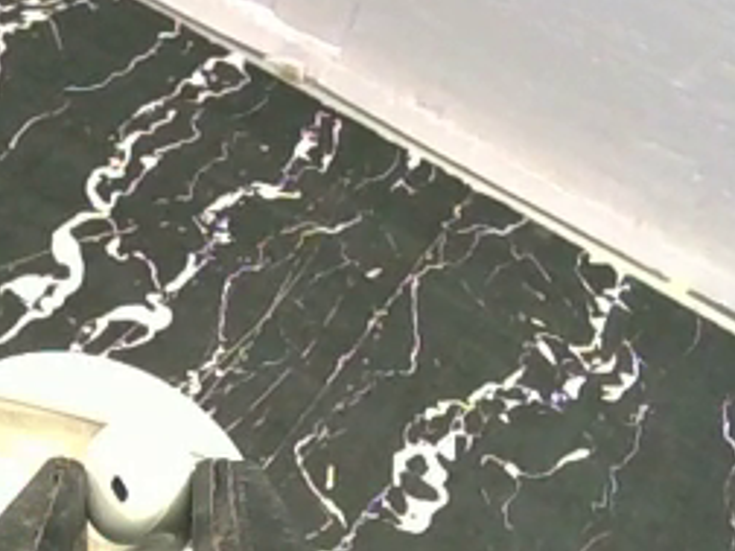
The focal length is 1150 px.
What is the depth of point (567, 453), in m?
0.471
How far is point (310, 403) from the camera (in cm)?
46.0
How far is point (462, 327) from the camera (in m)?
0.505
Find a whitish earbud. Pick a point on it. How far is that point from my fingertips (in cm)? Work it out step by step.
Where the fingertips would meet: at (143, 481), depth ≈ 14.9 cm
Whitish earbud: at (135, 470), depth ≈ 15.0 cm
Ahead = object depth - fingertip depth = 15.0 - 14.9 = 0.1 cm
Right of the fingertips ≈ -0.1 cm
Down from the fingertips ≈ -0.1 cm
Straight-line distance = √(ahead² + right² + down²) = √(0.1² + (-0.1)² + (-0.1)²) = 0.2 cm
